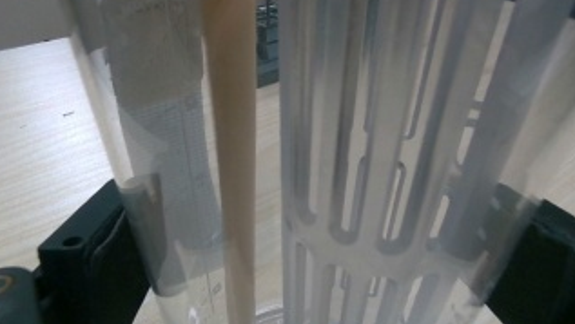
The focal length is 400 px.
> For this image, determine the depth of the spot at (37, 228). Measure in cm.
20.4 cm
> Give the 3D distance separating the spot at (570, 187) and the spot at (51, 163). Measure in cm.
32.1 cm
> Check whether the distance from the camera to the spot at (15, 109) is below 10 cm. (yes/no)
no
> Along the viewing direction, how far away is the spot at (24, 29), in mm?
1377 mm
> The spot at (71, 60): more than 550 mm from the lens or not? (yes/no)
no
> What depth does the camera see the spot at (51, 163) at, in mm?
253 mm
